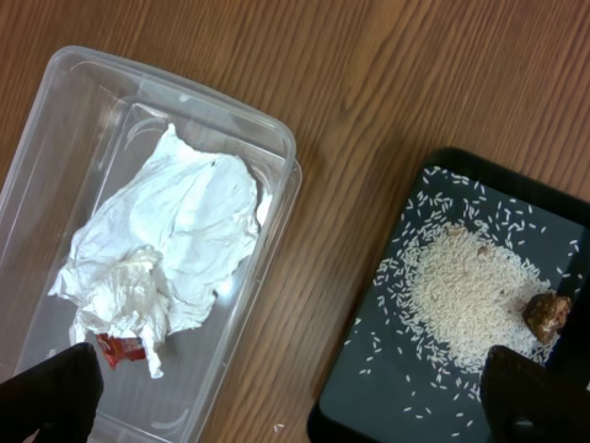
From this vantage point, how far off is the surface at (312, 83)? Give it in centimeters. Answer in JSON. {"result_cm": 37}
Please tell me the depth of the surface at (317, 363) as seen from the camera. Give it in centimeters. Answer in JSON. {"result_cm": 37}
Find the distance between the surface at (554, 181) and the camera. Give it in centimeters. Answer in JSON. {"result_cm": 35}
